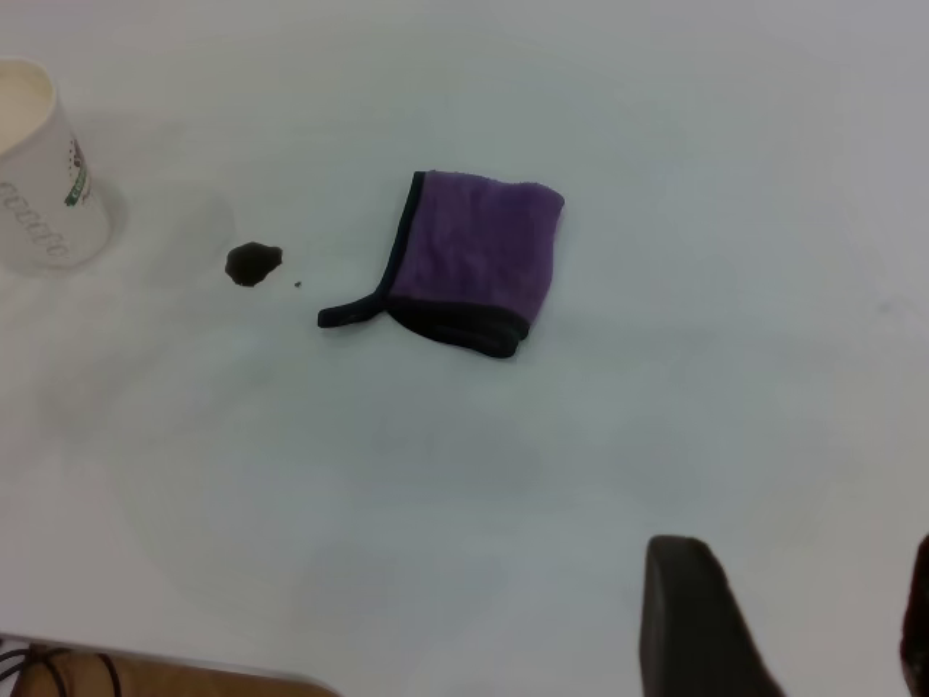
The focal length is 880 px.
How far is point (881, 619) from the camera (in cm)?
46.3
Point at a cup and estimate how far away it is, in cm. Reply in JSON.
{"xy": [35, 183], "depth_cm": 54.9}
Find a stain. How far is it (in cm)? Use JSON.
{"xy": [254, 263], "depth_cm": 61.2}
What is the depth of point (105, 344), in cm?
58.5
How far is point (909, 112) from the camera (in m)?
0.640
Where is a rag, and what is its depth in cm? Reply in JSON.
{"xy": [473, 260], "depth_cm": 57.9}
